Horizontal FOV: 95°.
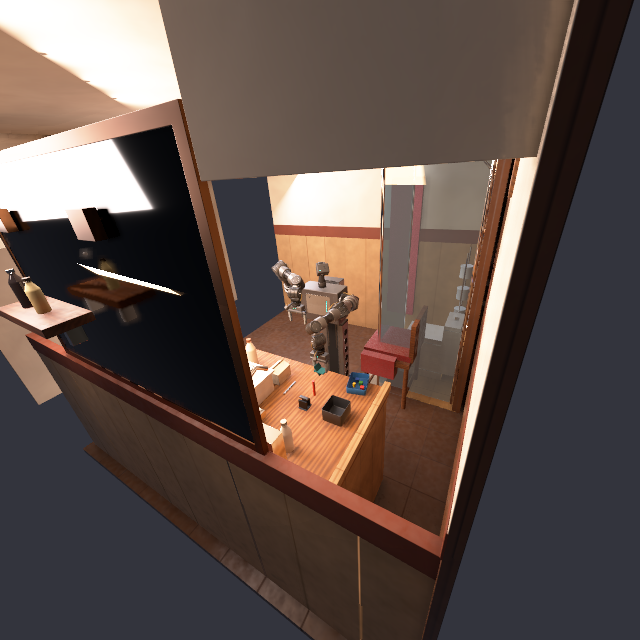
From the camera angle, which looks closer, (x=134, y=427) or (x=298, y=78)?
(x=298, y=78)

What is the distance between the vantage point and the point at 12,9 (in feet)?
2.885

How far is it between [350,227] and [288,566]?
3328mm

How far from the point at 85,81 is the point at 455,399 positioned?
3359mm

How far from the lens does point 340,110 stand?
1.384 ft

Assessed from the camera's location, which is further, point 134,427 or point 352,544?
point 134,427

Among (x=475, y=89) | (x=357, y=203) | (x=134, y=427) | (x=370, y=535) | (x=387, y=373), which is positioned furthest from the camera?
(x=357, y=203)

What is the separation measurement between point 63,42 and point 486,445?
1896 millimetres

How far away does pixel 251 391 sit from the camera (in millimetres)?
938

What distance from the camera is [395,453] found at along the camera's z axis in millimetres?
2369

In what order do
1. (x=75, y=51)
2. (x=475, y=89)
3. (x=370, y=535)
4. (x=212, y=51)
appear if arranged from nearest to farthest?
(x=475, y=89)
(x=212, y=51)
(x=370, y=535)
(x=75, y=51)

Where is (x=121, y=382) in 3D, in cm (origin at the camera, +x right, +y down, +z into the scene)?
(-105.1, 33.1, 153.4)

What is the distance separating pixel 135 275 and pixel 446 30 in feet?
3.342

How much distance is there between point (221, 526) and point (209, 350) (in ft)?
4.554

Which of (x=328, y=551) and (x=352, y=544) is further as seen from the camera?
(x=328, y=551)

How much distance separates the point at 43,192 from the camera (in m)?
1.051

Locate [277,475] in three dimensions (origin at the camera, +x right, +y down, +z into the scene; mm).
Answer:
(-152, 556, 1036)

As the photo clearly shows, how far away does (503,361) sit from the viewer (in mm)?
431

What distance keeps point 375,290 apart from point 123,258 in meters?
3.253

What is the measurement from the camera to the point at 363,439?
145.4 centimetres

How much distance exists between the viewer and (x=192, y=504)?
1841mm

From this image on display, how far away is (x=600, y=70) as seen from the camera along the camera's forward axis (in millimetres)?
269

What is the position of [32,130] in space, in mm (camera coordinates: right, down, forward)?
(-2621, -1728, 2641)
